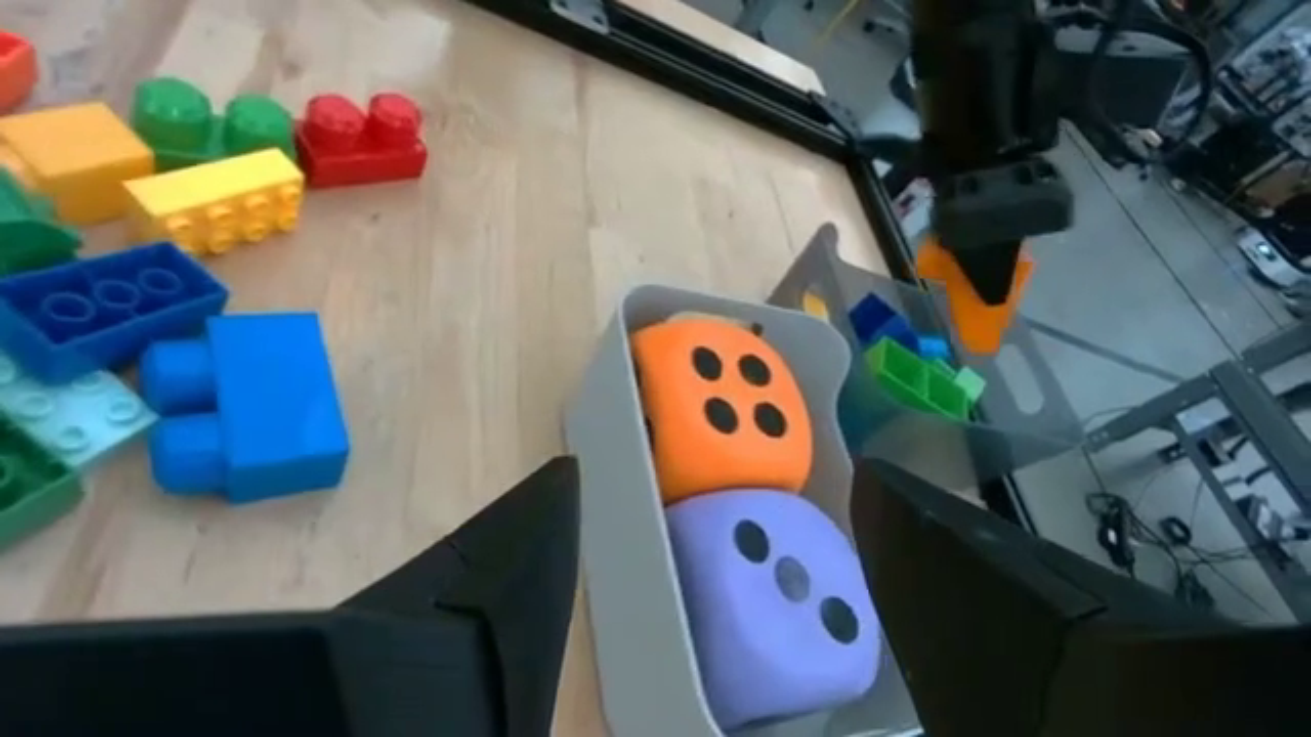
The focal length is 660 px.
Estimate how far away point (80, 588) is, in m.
0.21
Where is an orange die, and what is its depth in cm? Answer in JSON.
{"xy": [726, 412], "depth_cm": 27.3}
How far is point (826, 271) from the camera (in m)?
0.40
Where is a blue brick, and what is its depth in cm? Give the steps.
Location: (93, 308)
Edges: (99, 255), (124, 365)
Apparent size = sqrt((124 - 99)**2 + (365 - 255)**2) = 113 px
Physical size ~ 4.2 cm
Depth = focal length * physical size / apparent size = 660 * 4.2 / 113 = 24.5 cm
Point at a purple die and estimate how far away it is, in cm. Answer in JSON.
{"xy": [775, 594], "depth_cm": 23.5}
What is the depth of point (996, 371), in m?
0.49
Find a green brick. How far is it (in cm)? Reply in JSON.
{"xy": [193, 136], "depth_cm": 28.2}
